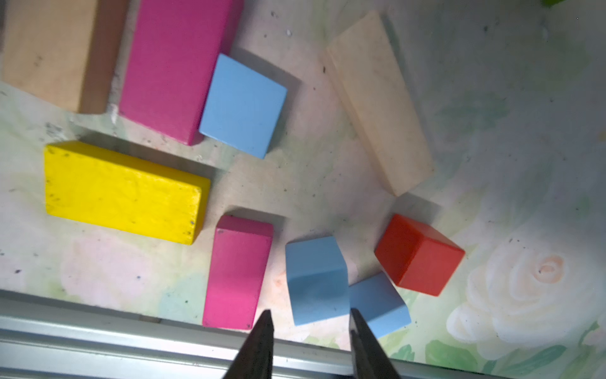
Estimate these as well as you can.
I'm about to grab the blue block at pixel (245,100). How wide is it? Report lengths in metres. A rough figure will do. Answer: Somewhere near 0.03 m.
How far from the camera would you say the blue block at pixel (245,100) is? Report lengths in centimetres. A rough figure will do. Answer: The blue block at pixel (245,100) sits about 9 cm away.
